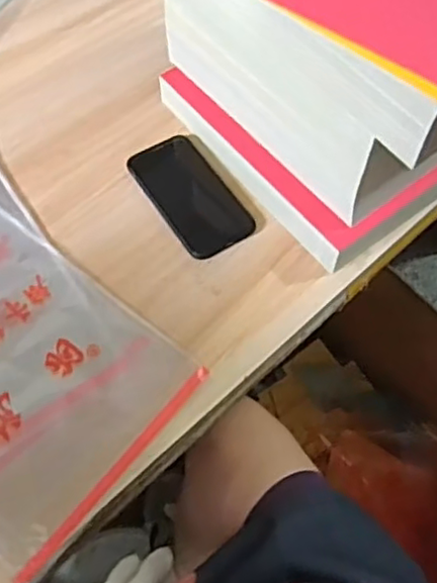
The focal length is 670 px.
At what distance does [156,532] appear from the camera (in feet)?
3.392

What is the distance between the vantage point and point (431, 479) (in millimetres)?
1246

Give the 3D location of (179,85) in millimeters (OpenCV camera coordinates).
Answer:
(-43, -228, 725)

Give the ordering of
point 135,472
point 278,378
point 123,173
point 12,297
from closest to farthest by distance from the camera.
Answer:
point 135,472, point 12,297, point 123,173, point 278,378

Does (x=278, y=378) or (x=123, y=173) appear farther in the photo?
(x=278, y=378)

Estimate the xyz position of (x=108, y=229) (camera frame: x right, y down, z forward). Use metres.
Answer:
(-0.111, -0.064, 0.680)

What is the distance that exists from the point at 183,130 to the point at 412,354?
60.8 centimetres

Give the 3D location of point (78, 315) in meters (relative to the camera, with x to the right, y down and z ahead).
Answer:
(-0.130, 0.021, 0.633)

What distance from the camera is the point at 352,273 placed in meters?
0.664

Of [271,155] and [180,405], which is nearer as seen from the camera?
[180,405]

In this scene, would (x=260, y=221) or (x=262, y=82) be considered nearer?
(x=262, y=82)

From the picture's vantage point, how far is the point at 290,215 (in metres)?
0.663

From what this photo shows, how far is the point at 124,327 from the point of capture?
629mm

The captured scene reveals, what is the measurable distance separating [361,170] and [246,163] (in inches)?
5.72

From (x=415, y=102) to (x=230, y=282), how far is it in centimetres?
25.6

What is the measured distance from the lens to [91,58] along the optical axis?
0.801 m

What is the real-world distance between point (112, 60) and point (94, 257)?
0.279 meters

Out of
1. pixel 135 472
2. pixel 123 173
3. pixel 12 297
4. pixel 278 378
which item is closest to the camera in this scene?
pixel 135 472

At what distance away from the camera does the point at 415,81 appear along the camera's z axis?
0.464 m

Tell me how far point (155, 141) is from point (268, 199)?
0.154 m

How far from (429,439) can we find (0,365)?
880 mm

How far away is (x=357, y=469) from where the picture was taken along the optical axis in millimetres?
1279

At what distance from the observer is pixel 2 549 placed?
0.538 meters
